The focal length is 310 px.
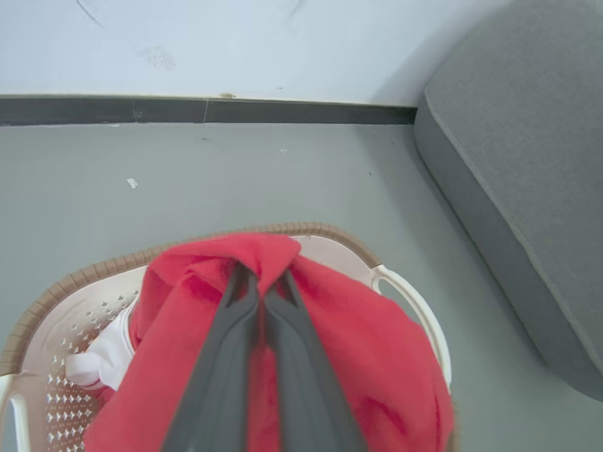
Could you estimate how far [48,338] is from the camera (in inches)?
7.41

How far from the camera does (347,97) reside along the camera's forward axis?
1.887 feet

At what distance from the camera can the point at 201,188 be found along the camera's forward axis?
1.419ft

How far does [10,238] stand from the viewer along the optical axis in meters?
0.31

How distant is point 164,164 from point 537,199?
506 mm

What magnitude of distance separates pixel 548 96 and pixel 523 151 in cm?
7.0

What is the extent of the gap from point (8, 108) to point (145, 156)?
180mm

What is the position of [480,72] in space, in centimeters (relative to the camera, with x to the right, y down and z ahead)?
(25.7, -22.1, 46.0)

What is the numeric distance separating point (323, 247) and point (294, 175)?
0.25 meters

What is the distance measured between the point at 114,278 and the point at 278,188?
0.31 meters

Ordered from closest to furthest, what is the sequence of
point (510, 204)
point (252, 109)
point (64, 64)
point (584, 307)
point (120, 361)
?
1. point (120, 361)
2. point (64, 64)
3. point (584, 307)
4. point (510, 204)
5. point (252, 109)

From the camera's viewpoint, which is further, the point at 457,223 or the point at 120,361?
the point at 457,223

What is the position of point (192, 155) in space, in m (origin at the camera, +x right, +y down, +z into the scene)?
(-0.166, -0.108, 0.456)

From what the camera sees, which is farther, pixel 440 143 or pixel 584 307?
pixel 440 143

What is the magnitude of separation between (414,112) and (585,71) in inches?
13.25

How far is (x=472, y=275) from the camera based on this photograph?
1.807 feet

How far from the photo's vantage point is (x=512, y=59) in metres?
0.42

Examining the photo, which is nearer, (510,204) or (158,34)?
(158,34)

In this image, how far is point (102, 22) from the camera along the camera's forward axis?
0.31m

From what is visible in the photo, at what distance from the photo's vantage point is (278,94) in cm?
50.9

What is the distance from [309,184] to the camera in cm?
51.5

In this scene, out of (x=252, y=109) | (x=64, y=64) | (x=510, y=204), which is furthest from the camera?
(x=252, y=109)

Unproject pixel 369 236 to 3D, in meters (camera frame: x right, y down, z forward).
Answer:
(0.107, 0.018, 0.507)
